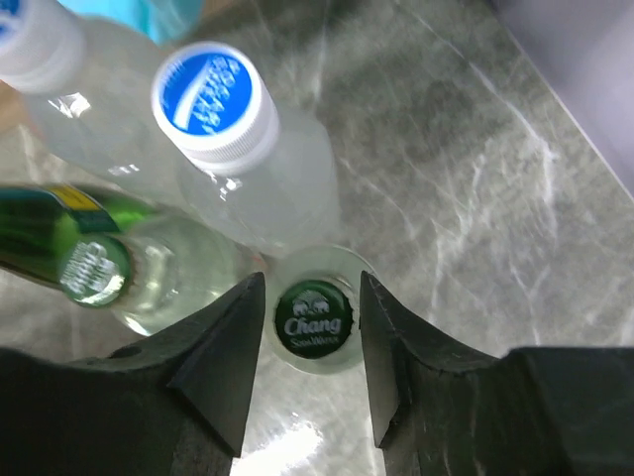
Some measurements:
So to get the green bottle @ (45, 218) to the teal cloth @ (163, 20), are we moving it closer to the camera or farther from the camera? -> farther
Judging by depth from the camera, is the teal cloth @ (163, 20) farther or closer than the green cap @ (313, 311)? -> farther
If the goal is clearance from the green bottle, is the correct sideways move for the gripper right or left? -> right
